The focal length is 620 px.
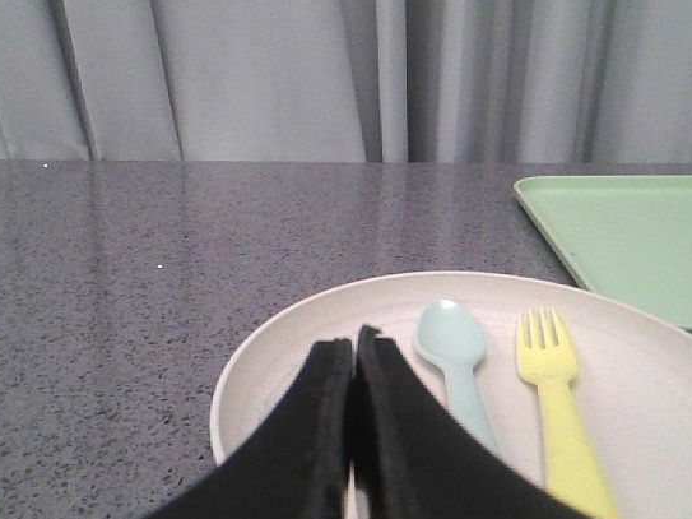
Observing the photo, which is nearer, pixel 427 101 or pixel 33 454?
pixel 33 454

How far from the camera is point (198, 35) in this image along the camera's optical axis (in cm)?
59.5

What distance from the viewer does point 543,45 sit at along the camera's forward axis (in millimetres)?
601

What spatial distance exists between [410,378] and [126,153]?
60.4 cm

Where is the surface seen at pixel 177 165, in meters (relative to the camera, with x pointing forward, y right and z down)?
(0.631, -0.170, -0.095)

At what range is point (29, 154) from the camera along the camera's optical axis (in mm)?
647

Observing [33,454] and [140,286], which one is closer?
[33,454]

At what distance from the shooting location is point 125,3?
1.889 ft

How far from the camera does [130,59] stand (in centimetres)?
59.8

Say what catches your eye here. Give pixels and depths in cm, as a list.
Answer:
- curtain (264, 60): 60.2 cm
- plate (328, 327): 29.6 cm

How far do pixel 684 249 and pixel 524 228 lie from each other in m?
0.103

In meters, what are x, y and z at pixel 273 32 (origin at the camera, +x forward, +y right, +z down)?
(0.590, -0.069, -0.216)

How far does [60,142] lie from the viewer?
25.25 inches

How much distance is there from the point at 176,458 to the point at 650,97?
1.891ft

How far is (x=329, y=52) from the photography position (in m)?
0.596

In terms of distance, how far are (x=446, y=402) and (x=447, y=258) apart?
16.0cm

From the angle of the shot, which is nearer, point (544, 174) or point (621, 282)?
point (621, 282)

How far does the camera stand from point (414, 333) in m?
0.299
